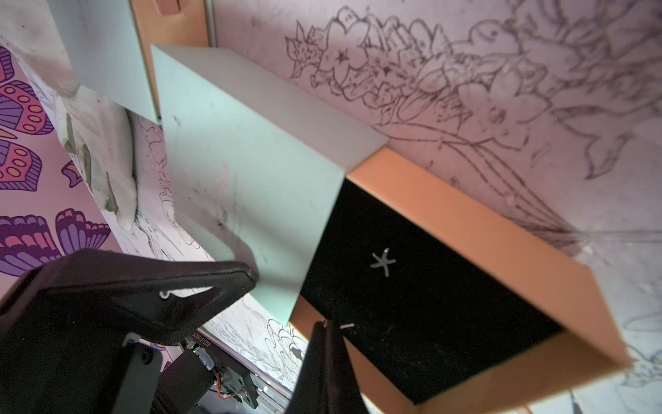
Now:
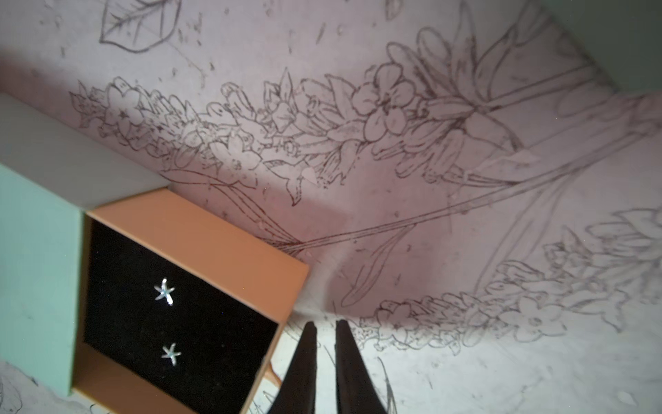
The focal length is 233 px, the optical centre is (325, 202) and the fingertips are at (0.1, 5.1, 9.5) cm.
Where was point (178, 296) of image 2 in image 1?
[398, 270]
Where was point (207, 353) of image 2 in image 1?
[416, 332]
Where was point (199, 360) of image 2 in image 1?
[403, 333]
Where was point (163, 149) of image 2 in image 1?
[385, 97]
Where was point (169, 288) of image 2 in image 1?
[389, 259]
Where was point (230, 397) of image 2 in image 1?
[430, 379]
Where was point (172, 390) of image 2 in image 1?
[361, 345]
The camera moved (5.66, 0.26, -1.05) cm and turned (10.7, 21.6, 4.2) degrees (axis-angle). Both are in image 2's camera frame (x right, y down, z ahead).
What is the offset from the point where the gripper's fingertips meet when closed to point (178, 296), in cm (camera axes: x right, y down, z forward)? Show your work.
Match in image 1: (398, 270)
Lens distortion: small
Without the rotation = (398, 270) rotated by (-10.7, -21.6, -4.2) degrees = (316, 314)
Shift in x = 316 - 178 = 138 px
Pixels from centre = 316 - 325 = -9 px
Depth = (focal length * move right - pixels from centre * move ahead) / shift = (233 * 5.66 - (-9) * (-1.05)) / 138 = (1318.78 - 9.45) / 138 = 1309.33 / 138 = 9.5 cm
Right of the camera ≈ -6.0 cm
Down from the camera ≈ 3.6 cm
Offset = (right, down, depth) - fingertips = (-6.0, 3.6, 9.5) - (0.1, 5.1, 9.5) = (-6.1, -1.5, 0.0) cm
Between the fingers? no
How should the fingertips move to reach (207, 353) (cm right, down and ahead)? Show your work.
Match in image 1: (416, 332)
Lens distortion: small
Without the rotation = (416, 332) rotated by (-10.7, -21.6, -4.2) degrees = (340, 378)
Shift in x = 340 - 207 = 133 px
Pixels from centre = 340 - 325 = 15 px
Depth = (focal length * move right - pixels from centre * move ahead) / shift = (233 * 5.66 - 15 * (-1.05)) / 133 = (1318.78 - (-15.75)) / 133 = 1334.53 / 133 = 10.0 cm
Right of the camera ≈ -5.0 cm
Down from the camera ≈ 6.0 cm
Offset = (right, down, depth) - fingertips = (-5.0, 6.0, 10.0) - (0.1, 5.1, 9.5) = (-5.1, 0.9, 0.5) cm
Between the fingers? no
